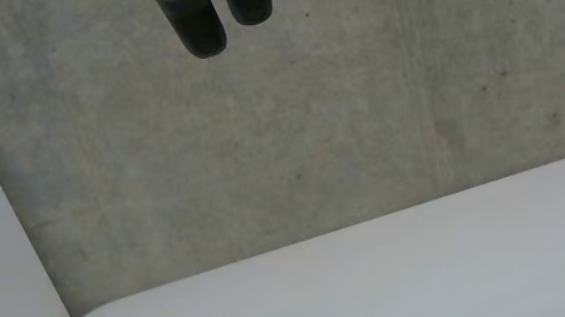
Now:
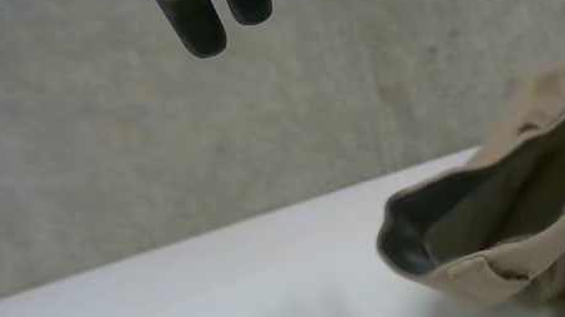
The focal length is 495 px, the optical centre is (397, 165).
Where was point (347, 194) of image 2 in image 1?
[405, 216]
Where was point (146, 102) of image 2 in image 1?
[240, 138]
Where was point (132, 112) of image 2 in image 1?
[228, 146]
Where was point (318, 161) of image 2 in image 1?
[381, 186]
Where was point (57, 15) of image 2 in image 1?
[172, 68]
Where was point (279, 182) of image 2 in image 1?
[347, 204]
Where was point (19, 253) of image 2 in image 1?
[137, 261]
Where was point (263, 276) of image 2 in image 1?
[340, 291]
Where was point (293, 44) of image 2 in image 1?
[363, 87]
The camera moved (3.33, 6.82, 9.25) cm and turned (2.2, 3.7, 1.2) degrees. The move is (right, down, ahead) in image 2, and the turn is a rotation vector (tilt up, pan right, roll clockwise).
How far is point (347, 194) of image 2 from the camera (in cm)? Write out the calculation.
Same point in image 1: (405, 216)
Lens distortion: small
With the camera's turn undone = (405, 216) rotated by (-2.2, -3.7, -1.2) degrees = (374, 236)
Shift in y = 236 − 194 = 42 px
Pixels from centre = 236 − 165 = 71 px
Depth = (focal length × move down − pixels from centre × move ahead) ÷ shift = (495 × 6.82 − 71 × 9.25) ÷ 42 = (3375.9 − 656.75) ÷ 42 = 2719.15 ÷ 42 = 64.7 cm
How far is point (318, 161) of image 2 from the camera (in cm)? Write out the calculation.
Same point in image 1: (381, 186)
Lens distortion: small
With the camera's turn undone = (381, 186) rotated by (-2.2, -3.7, -1.2) degrees = (349, 206)
Shift in y = 206 − 161 = 45 px
Pixels from centre = 206 − 165 = 41 px
Depth = (focal length × move down − pixels from centre × move ahead) ÷ shift = (495 × 6.82 − 41 × 9.25) ÷ 45 = (3375.9 − 379.25) ÷ 45 = 2996.65 ÷ 45 = 66.6 cm
